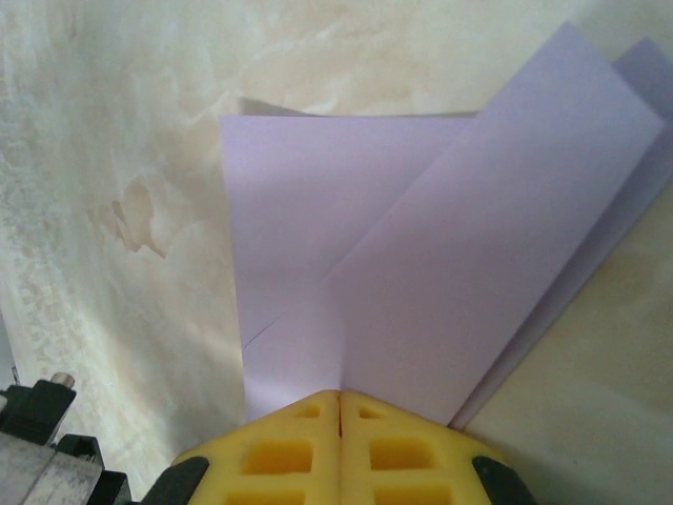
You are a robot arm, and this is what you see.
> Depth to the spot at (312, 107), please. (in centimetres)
approx. 8.1 cm
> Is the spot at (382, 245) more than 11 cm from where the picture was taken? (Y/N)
N
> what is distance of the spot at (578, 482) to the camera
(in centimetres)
approx. 6.0 cm
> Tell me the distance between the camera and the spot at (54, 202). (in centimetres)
approx. 23.6 cm
